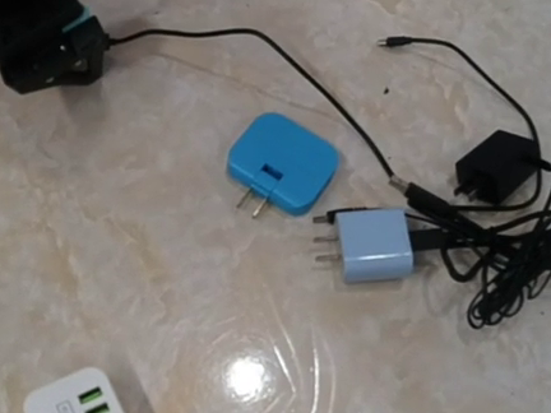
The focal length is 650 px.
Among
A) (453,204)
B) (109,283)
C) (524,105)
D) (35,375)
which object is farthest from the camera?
(524,105)

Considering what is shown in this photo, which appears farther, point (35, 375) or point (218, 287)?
point (218, 287)

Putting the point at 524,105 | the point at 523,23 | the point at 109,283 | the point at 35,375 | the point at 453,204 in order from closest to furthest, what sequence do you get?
the point at 35,375, the point at 109,283, the point at 453,204, the point at 524,105, the point at 523,23

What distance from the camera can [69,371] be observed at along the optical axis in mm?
363

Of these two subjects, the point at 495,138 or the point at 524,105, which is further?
the point at 524,105

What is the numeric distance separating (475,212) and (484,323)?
0.291ft

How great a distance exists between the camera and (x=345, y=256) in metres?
0.389

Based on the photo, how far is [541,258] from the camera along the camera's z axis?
0.384 metres

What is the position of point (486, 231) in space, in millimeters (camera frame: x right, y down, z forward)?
(135, 16, 407)

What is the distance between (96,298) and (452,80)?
312 mm

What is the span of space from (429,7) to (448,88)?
0.087 m

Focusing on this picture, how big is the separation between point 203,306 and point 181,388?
0.169 ft

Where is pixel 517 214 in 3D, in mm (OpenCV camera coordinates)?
(170, 6, 446)

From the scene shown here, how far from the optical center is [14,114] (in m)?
0.436

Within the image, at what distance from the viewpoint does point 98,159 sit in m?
0.428

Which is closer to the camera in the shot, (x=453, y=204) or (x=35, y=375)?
(x=35, y=375)

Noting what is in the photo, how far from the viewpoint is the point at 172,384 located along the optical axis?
368mm

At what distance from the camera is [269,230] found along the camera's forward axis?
42.0cm

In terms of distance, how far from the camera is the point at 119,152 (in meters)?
0.433

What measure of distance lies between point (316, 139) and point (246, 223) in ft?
0.245

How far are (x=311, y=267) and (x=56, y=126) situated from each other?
200 mm

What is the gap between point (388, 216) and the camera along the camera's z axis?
401mm

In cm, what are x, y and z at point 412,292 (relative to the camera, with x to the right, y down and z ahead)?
(8.8, 5.5, 41.2)
